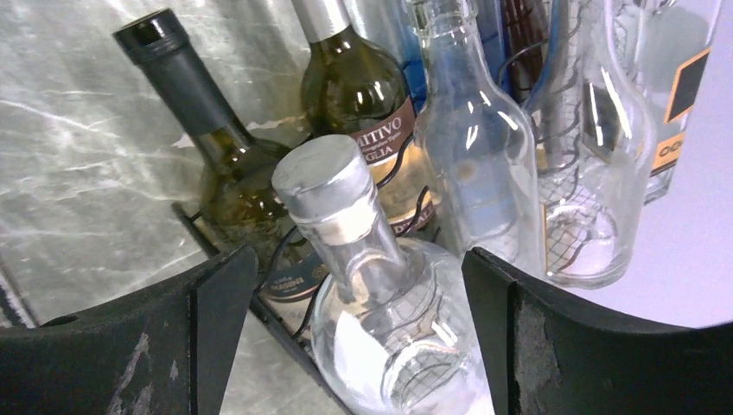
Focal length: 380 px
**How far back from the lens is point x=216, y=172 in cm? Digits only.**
21.3

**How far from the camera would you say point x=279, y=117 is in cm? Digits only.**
28.2

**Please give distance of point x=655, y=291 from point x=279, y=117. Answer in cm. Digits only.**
66.5

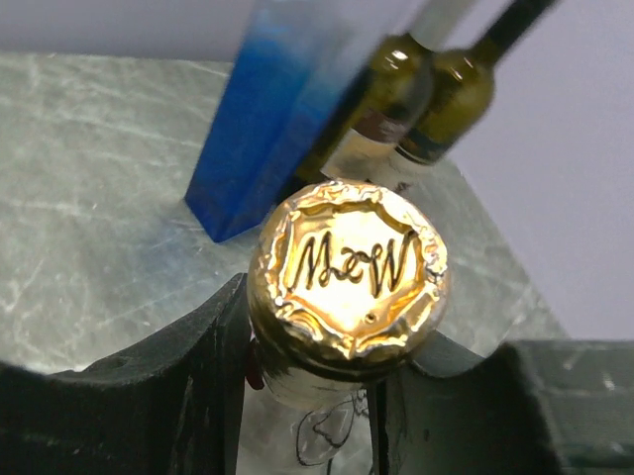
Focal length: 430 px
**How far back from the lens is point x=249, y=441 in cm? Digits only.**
33.2

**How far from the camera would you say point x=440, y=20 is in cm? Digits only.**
29.1

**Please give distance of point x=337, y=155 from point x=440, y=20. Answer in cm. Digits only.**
13.3

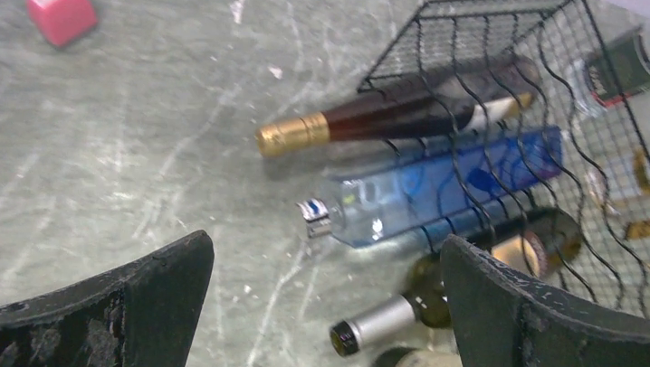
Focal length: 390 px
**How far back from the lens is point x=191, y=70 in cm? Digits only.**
38.6

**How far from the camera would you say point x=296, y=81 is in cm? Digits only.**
42.0

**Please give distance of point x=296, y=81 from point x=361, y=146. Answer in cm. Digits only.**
9.8

